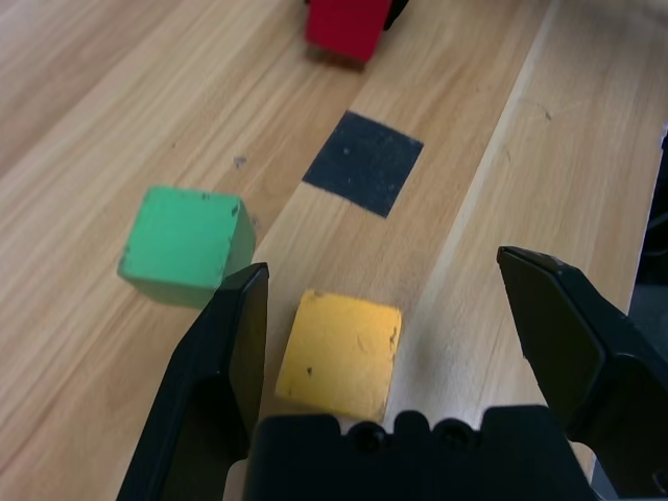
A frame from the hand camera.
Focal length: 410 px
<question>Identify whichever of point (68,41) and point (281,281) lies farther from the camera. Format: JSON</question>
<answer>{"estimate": "point (68,41)"}</answer>
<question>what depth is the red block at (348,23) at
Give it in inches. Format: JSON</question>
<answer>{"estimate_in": 8.3}</answer>
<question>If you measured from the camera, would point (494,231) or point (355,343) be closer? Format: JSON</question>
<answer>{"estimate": "point (355,343)"}</answer>
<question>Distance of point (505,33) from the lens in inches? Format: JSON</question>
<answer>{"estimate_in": 10.4}</answer>
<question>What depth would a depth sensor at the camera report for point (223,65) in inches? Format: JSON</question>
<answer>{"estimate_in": 9.7}</answer>
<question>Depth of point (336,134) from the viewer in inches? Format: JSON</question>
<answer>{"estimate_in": 9.0}</answer>
